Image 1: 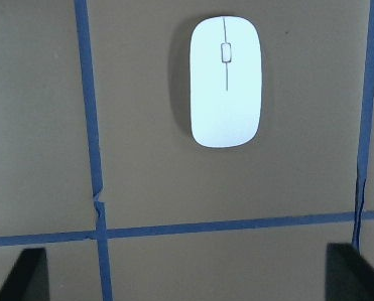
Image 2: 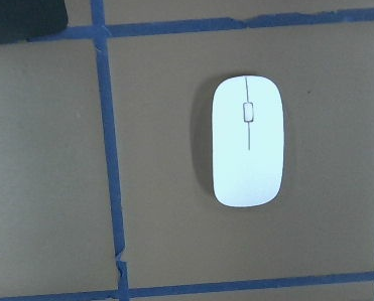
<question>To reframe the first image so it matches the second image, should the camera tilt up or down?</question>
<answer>up</answer>
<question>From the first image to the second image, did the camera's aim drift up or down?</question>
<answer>up</answer>
